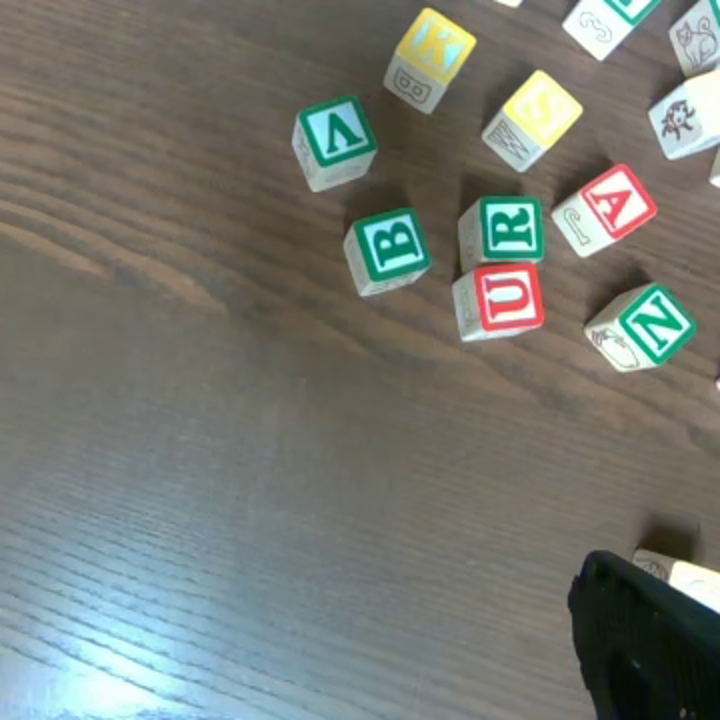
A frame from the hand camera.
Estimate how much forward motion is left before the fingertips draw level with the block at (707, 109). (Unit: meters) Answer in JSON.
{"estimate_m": 0.266}
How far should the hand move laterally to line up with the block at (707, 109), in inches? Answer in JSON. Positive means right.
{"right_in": 8.2}
